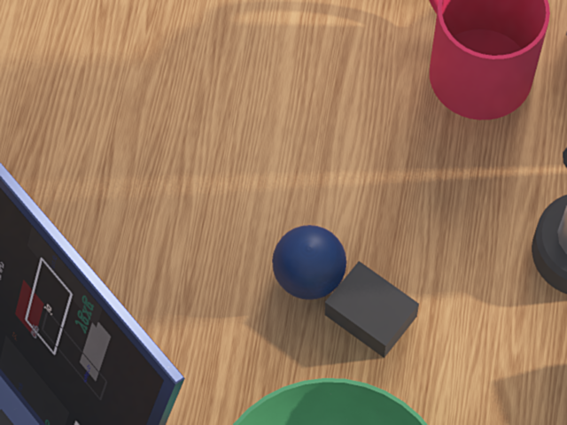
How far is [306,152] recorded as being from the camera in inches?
50.60

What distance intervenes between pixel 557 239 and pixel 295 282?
20.2cm

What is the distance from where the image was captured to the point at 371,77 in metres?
1.311

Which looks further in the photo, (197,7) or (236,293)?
(197,7)

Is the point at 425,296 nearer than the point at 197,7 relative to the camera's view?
Yes

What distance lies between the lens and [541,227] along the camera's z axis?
1218 millimetres

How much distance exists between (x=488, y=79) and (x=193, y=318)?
29.2 centimetres

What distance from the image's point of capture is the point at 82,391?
1107 millimetres

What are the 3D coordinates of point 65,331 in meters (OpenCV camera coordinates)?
(-0.148, 0.081, 1.088)

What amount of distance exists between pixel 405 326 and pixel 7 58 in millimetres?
402

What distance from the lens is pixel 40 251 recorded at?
106.4 cm

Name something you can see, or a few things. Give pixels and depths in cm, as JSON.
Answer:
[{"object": "ball", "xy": [309, 262], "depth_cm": 118.8}]

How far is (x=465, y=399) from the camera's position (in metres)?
1.201

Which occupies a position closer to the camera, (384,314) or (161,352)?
(161,352)

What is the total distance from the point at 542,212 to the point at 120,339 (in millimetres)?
393

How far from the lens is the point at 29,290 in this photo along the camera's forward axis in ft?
3.614

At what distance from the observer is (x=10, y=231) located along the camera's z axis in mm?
1085

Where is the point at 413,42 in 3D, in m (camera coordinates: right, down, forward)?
(0.107, -0.141, 1.324)
